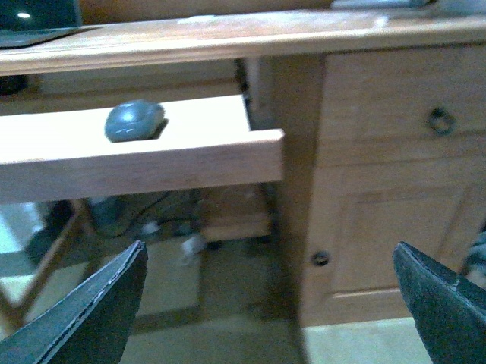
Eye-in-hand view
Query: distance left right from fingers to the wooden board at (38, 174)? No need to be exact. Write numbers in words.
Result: Left nineteen centimetres.
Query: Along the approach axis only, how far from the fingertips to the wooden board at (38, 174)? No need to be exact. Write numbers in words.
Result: Sixteen centimetres.
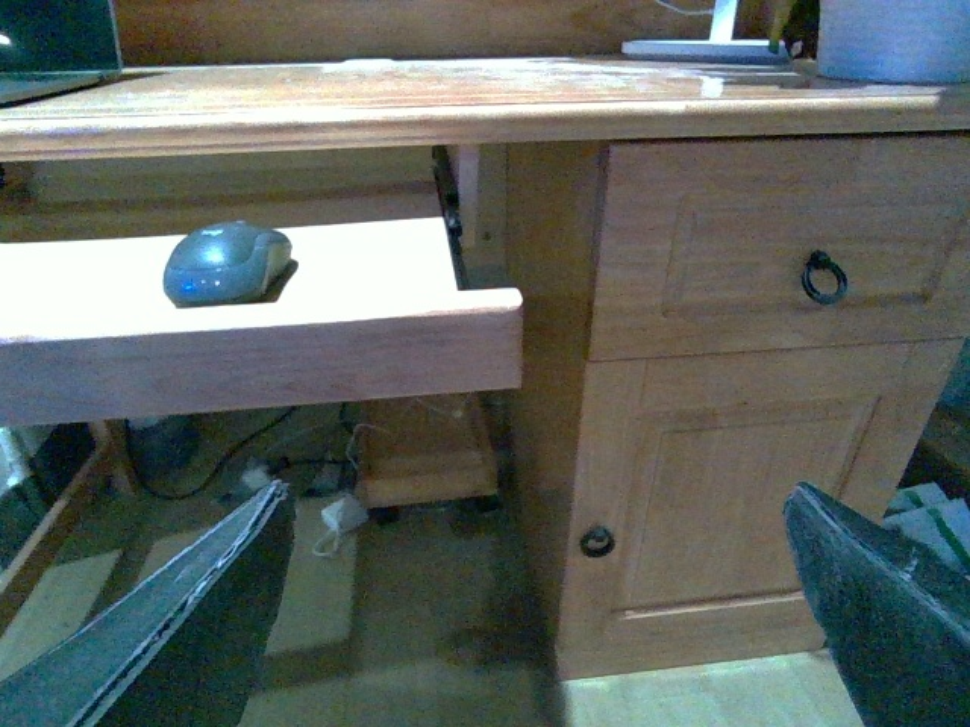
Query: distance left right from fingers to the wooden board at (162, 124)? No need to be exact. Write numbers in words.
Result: Left twenty-two centimetres.
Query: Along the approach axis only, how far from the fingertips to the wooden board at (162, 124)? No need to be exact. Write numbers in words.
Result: Thirty-five centimetres.
